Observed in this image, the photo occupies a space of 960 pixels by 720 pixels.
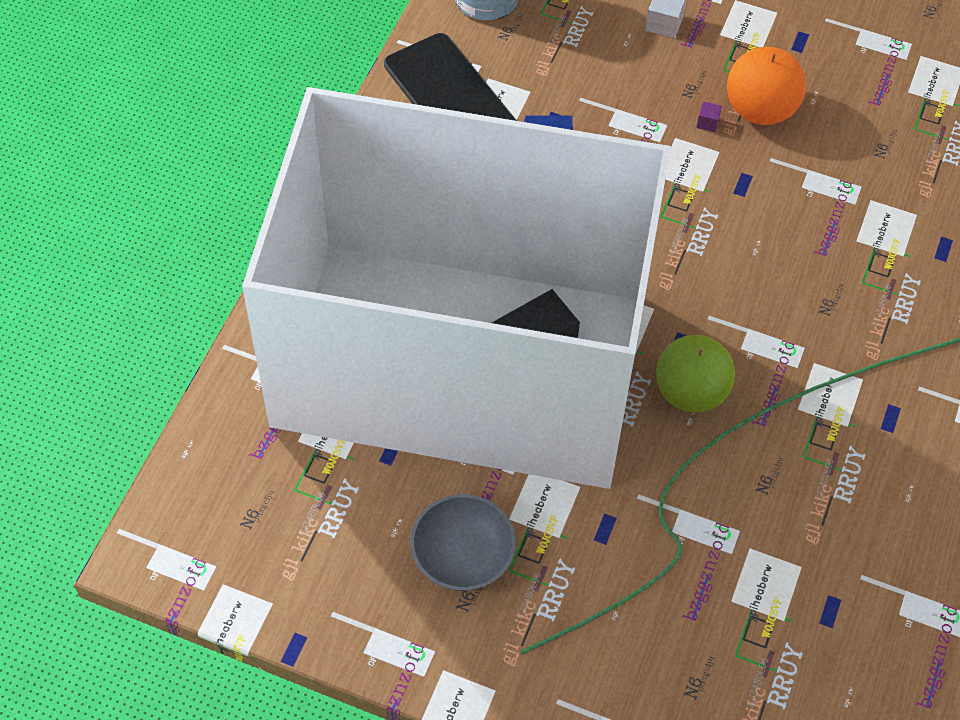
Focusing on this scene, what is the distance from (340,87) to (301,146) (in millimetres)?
1216

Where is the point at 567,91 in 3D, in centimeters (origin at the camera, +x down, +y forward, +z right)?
(-26.6, 164.2, 8.7)

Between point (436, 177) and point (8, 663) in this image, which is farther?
point (8, 663)

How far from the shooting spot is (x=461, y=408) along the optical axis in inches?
52.97

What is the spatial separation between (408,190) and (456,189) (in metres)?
0.044

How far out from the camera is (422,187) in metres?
1.431

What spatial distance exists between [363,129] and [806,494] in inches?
19.14

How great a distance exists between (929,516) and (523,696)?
1.254 ft

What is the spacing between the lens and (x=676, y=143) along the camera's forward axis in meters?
1.610

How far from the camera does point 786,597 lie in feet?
4.476

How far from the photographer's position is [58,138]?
2.476 m

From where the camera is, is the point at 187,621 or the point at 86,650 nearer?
the point at 187,621

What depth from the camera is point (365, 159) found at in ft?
4.635

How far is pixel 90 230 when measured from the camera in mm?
2389

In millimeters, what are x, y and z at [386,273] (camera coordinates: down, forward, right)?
(-79, 1522, -86)

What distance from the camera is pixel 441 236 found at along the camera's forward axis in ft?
4.879
